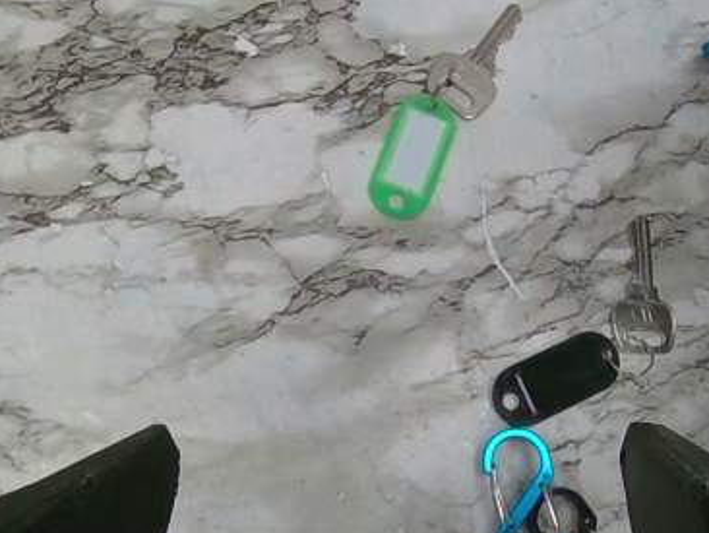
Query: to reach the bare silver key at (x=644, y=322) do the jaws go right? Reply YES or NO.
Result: YES.
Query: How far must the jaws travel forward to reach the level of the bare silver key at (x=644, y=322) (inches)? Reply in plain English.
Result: Roughly 4.0 inches.
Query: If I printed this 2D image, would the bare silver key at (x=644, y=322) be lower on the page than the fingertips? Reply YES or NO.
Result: NO.
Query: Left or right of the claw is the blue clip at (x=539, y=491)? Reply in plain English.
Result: Easy: right.
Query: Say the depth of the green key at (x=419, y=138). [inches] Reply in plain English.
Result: Its depth is about 10.8 inches.
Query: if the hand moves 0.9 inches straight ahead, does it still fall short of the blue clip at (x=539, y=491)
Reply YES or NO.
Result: YES.
